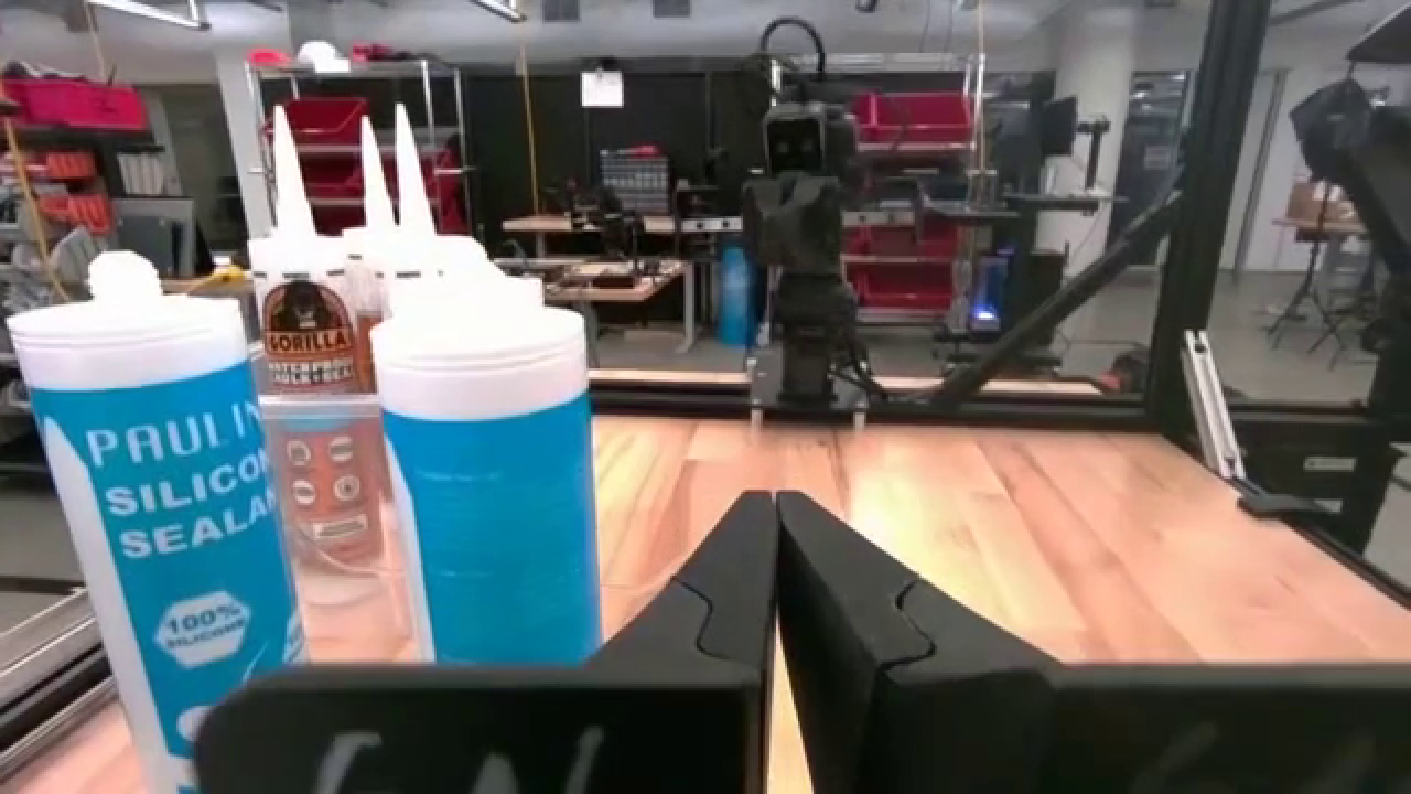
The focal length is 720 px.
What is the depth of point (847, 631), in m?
0.067
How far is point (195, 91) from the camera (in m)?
4.930
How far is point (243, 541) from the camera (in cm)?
20.0
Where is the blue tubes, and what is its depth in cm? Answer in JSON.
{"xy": [477, 477], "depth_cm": 16.0}
